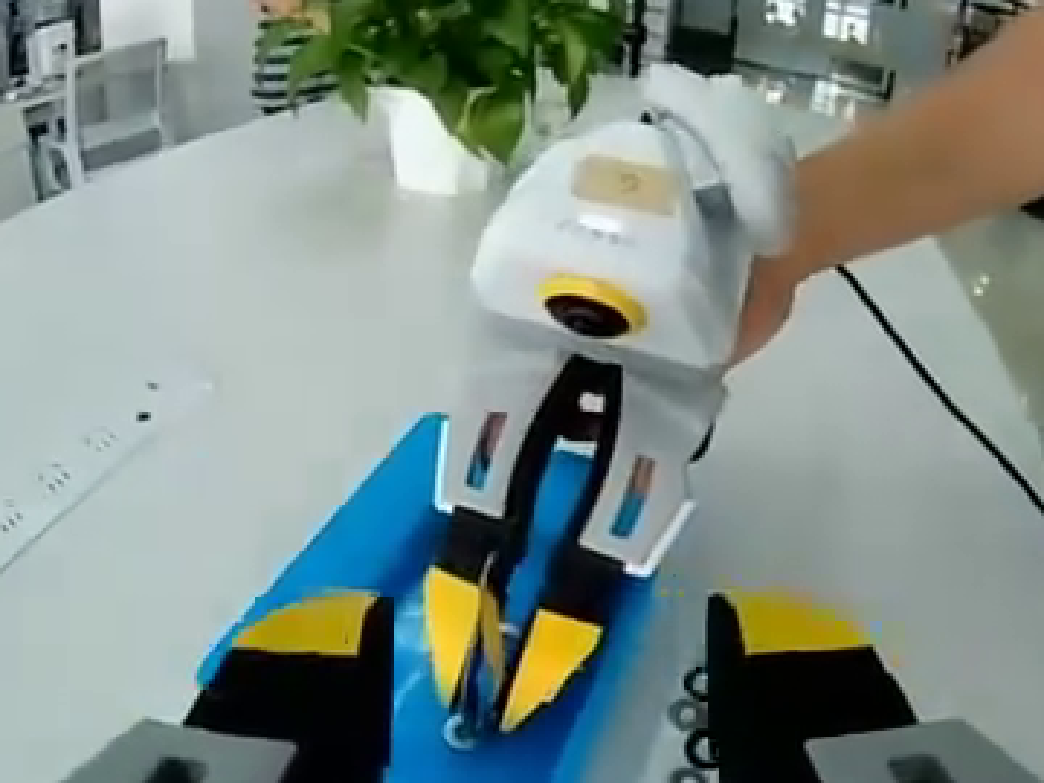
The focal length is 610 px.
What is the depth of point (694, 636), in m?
0.234
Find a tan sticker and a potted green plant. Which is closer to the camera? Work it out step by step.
Tan sticker: at (607, 181), depth ≈ 14.3 cm
Potted green plant: at (448, 27), depth ≈ 54.7 cm
Comparison: 14.3 < 54.7
Closer to the camera: tan sticker
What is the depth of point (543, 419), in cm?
19.4
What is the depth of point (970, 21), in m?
4.311
